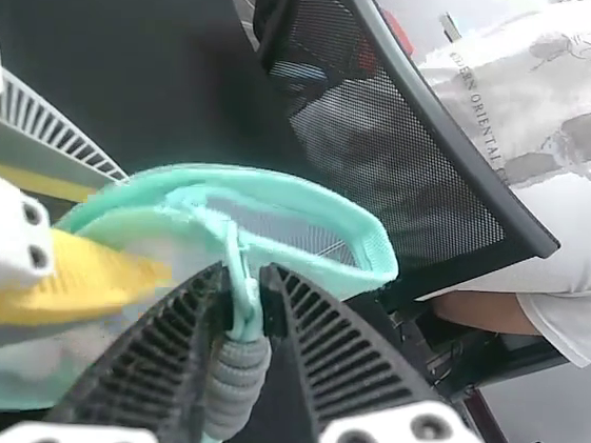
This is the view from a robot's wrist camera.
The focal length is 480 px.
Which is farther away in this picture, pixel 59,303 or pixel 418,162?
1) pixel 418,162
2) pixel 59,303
1) pixel 418,162
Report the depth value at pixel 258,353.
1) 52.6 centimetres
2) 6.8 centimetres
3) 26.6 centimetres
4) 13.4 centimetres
4) 13.4 centimetres
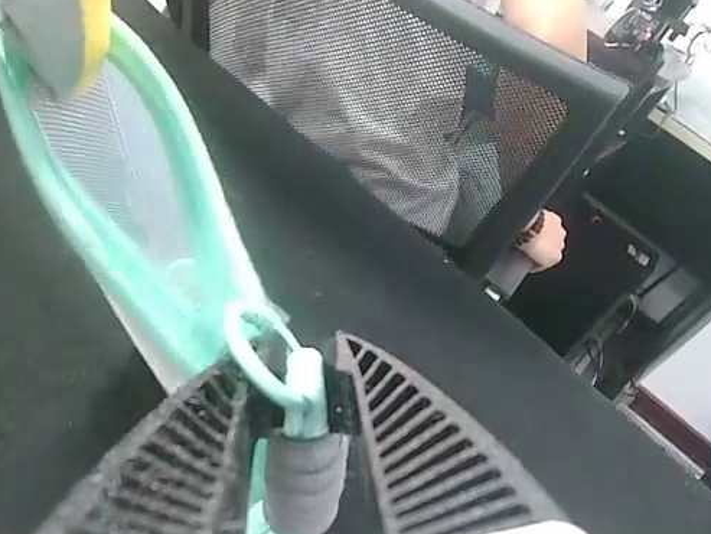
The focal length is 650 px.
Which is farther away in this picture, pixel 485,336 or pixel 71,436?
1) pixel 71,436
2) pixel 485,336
2) pixel 485,336
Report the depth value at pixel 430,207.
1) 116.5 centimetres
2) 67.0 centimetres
2) 67.0 centimetres
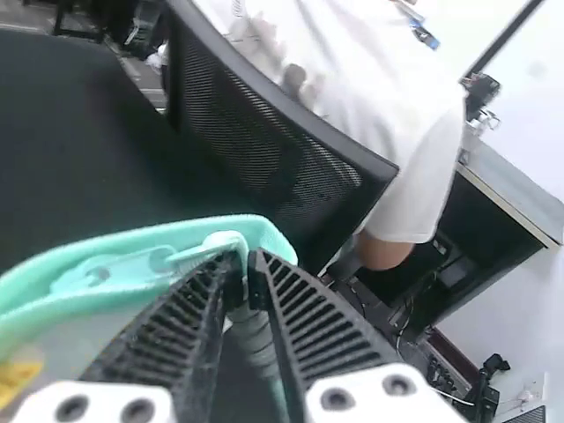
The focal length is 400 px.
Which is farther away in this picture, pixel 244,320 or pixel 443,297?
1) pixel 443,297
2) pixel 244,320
1) pixel 443,297
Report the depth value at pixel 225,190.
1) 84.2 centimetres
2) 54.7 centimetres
2) 54.7 centimetres
